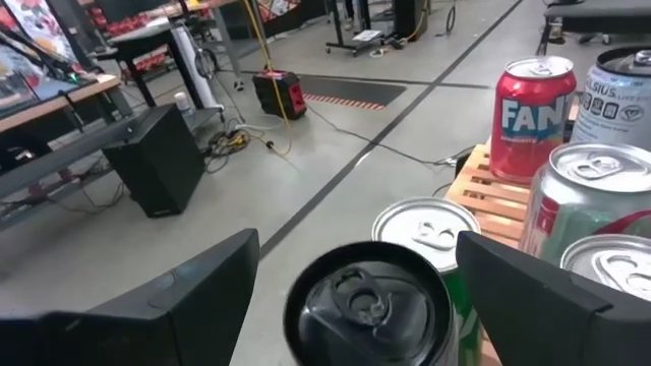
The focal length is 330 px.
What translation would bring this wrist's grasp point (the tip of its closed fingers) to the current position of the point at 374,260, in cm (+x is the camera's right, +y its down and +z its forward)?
(0.7, 0.8, 1.1)

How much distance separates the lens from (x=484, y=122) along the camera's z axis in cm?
232.6

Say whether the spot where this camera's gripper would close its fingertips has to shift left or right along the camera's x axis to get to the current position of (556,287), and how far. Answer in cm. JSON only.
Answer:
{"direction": "right", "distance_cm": 3.7}

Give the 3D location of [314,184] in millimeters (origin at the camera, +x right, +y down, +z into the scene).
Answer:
(-87, -9, 2121)

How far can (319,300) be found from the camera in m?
0.11

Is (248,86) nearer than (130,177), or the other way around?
(130,177)

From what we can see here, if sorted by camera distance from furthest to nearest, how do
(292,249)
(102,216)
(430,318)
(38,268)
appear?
(102,216), (38,268), (292,249), (430,318)

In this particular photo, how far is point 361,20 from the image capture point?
171.64 inches

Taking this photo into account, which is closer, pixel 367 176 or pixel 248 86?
pixel 367 176

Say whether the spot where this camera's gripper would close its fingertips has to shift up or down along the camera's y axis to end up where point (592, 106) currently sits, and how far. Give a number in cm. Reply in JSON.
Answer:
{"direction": "up", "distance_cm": 7.1}

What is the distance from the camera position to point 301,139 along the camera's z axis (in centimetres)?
262.7

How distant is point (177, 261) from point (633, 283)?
1944 mm

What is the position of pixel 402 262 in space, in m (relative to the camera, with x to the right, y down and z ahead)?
(0.026, 0.027, 0.117)

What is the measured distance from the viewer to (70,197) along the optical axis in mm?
2269

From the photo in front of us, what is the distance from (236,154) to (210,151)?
0.25 metres

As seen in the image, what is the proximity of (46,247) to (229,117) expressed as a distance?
1771 millimetres

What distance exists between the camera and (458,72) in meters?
3.07

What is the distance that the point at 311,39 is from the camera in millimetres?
4974

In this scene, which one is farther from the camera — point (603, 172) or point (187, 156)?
point (187, 156)

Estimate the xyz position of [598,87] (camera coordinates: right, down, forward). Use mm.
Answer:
(171, -62, 206)

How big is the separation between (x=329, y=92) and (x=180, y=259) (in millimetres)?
2159

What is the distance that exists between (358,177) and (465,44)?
2.54 m

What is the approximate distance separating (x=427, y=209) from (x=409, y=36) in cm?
440.1

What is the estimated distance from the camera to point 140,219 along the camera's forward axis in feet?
7.08

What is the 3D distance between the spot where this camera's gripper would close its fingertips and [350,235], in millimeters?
1619

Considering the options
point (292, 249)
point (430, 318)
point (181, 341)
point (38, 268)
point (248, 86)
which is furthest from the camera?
point (248, 86)

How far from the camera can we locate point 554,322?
0.217ft
